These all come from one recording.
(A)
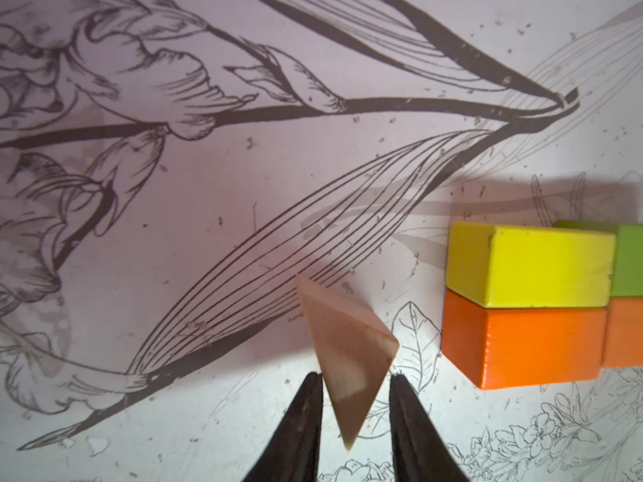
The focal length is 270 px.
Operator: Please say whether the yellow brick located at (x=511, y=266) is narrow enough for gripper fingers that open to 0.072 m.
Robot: yep
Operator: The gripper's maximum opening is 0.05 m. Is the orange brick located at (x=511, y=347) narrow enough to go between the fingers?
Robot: yep
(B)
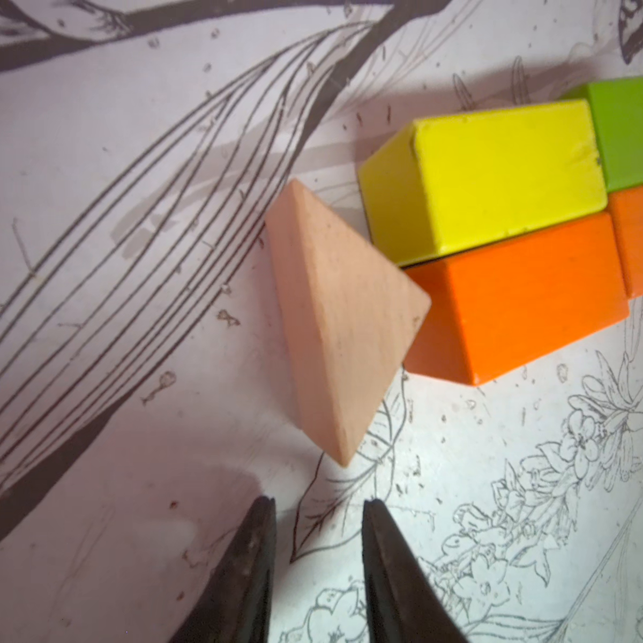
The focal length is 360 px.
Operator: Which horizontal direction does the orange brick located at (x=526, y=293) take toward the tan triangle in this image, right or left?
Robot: left
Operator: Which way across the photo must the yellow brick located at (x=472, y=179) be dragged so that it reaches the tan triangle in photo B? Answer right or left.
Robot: left
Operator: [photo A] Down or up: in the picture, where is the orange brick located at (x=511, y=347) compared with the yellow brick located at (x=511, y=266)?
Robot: down
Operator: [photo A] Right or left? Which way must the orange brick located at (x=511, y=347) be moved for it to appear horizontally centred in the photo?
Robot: left
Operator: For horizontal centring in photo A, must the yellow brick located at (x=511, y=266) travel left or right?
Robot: left
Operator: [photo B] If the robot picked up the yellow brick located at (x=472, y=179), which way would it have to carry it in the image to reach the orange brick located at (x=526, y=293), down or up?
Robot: down
